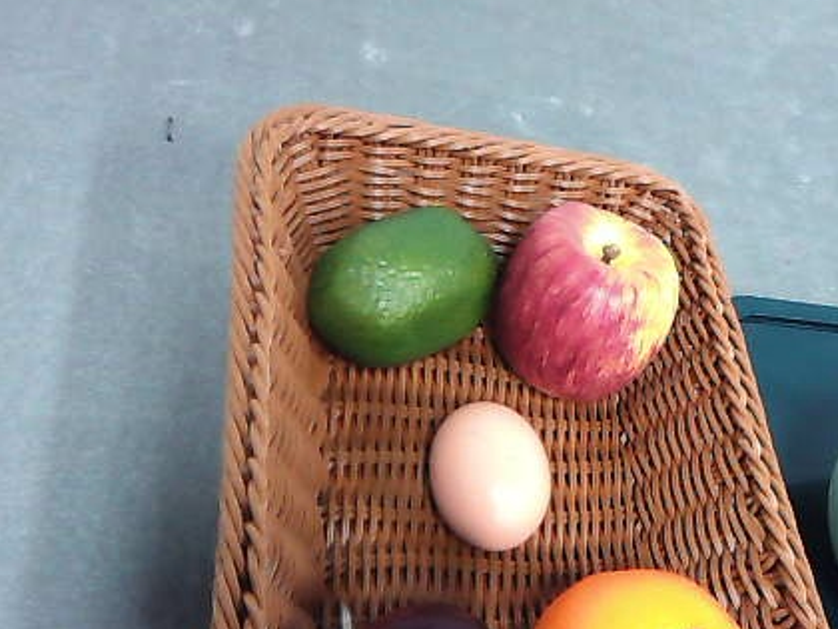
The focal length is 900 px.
How long is the green fruit from one end to the other, in centimetres?

About 7.6 cm.

In the real world, how wide is the apple at (589, 292), in centimetres?

About 6.8 cm.

How about the egg, does it exceed 2 cm across? Write 1 for yes and 0 for no.

1

How wide is the green fruit, so I know how far to open the claw, in centimetres?

About 5.3 cm.

